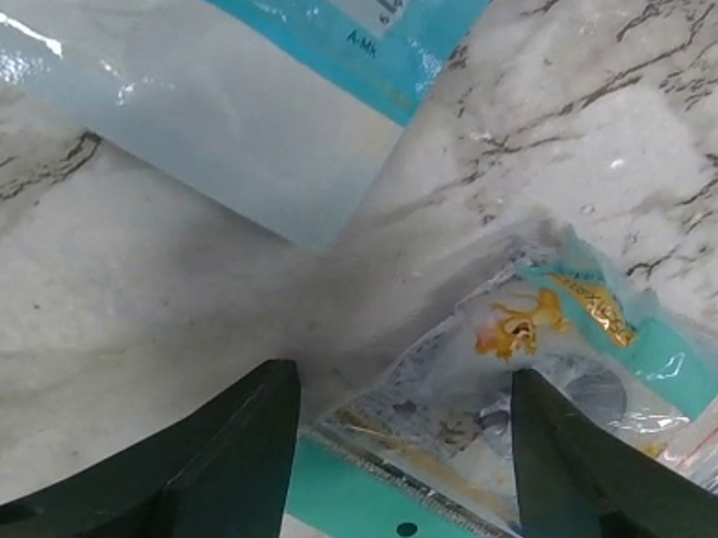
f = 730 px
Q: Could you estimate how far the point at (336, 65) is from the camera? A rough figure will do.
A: 5 inches
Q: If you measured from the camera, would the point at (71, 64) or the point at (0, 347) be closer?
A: the point at (71, 64)
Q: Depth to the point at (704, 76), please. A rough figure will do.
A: 5 inches
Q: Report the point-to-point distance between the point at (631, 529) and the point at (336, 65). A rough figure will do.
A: 3 inches
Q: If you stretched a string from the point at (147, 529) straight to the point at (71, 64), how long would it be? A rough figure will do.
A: 3 inches
